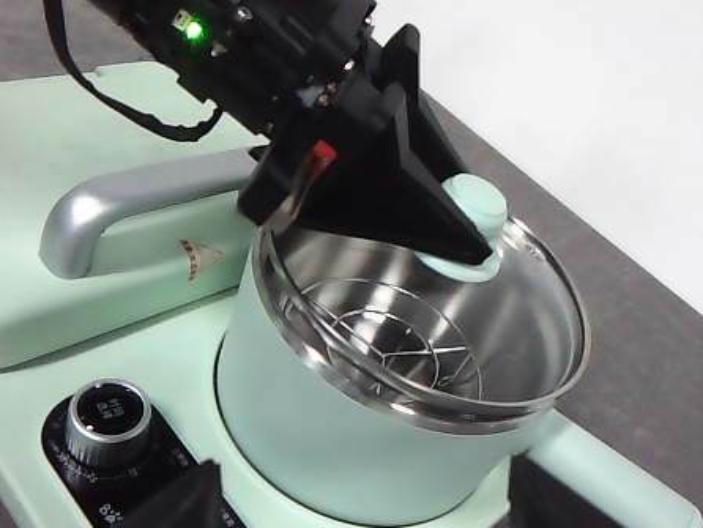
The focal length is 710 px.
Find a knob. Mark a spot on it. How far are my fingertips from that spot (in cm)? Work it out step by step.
Where the fingertips would meet: at (369, 481), depth ≈ 12.3 cm
Knob: at (107, 423), depth ≈ 29.3 cm
Ahead = object depth − fingertip depth = 29.3 − 12.3 = 17.0 cm
Right of the fingertips ≈ -10.6 cm
Down from the fingertips ≈ 1.6 cm
Straight-line distance = √(ahead² + right² + down²) = √(17.0² + (-10.6)² + 1.6²) = 20.1 cm
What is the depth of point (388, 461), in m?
0.286
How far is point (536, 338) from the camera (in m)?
0.338
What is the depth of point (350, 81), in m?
0.251
